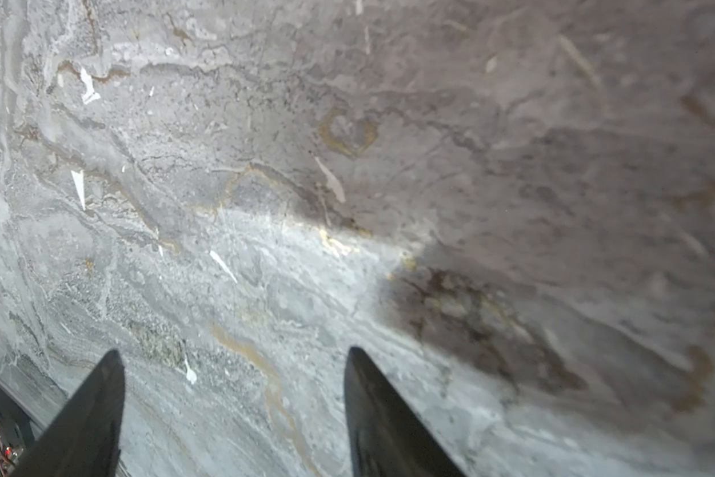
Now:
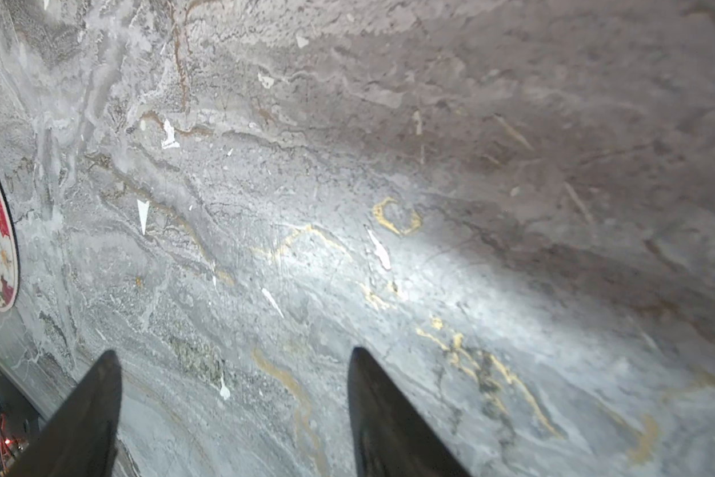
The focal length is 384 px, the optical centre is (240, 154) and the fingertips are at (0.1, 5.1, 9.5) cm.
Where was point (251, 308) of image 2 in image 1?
[202, 276]
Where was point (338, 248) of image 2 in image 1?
[284, 187]
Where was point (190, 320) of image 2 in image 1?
[145, 299]
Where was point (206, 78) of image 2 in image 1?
[112, 4]
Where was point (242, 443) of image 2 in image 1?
[216, 429]
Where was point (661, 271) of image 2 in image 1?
[709, 139]
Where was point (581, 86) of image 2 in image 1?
out of view
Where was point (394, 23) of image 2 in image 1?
out of view
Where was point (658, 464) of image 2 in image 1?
[713, 410]
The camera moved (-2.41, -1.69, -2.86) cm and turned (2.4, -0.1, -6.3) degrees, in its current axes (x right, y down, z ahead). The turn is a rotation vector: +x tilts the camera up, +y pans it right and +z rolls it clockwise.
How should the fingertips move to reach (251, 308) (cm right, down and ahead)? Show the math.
Same point in image 1: (202, 276)
Lens distortion: small
Without the rotation = (202, 276) rotated by (-2.4, 0.1, 6.3) degrees = (188, 289)
Parallax in x = 188 - 251 = -63 px
Pixels from centre = 188 - 240 = -52 px
Depth = (focal length * move right - pixels from centre * move ahead) / parallax = (384 * (-2.41) - (-52) * (-2.86)) / (-63) = (-925.44 - 148.72) / (-63) = -1074.16 / (-63) = 17.1 cm
Right of the camera ≈ 0.5 cm
Down from the camera ≈ 6.4 cm
Offset = (right, down, depth) - fingertips = (0.5, 6.4, 17.1) - (0.1, 5.1, 9.5) = (0.4, 1.3, 7.6) cm
Between the fingers? no
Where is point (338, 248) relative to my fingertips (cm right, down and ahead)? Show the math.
Same point in image 1: (284, 187)
Lens distortion: small
Without the rotation = (284, 187) rotated by (-2.4, 0.1, 6.3) degrees = (280, 208)
Parallax in x = 280 - 338 = -58 px
Pixels from centre = 280 - 240 = 40 px
Depth = (focal length * move right - pixels from centre * move ahead) / parallax = (384 * (-2.41) - 40 * (-2.86)) / (-58) = (-925.44 - (-114.4)) / (-58) = -811.04 / (-58) = 14.0 cm
Right of the camera ≈ 3.6 cm
Down from the camera ≈ 3.2 cm
Offset = (right, down, depth) - fingertips = (3.6, 3.2, 14.0) - (0.1, 5.1, 9.5) = (3.5, -1.9, 4.5) cm
Between the fingers? no
